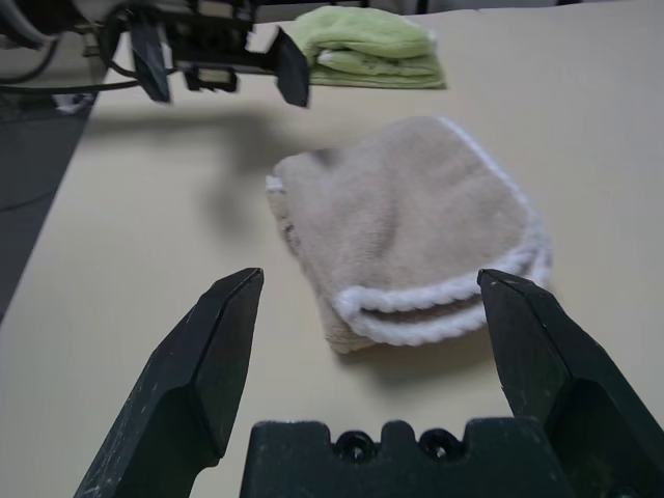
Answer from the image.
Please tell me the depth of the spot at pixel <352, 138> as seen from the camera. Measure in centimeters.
38.2
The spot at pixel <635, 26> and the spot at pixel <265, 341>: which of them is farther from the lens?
spot at pixel <635, 26>
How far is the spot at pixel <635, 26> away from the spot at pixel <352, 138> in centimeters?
74.1
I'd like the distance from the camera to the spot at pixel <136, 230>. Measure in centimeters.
28.6
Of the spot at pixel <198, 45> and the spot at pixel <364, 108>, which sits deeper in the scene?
spot at pixel <364, 108>
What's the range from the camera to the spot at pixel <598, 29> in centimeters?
73.0
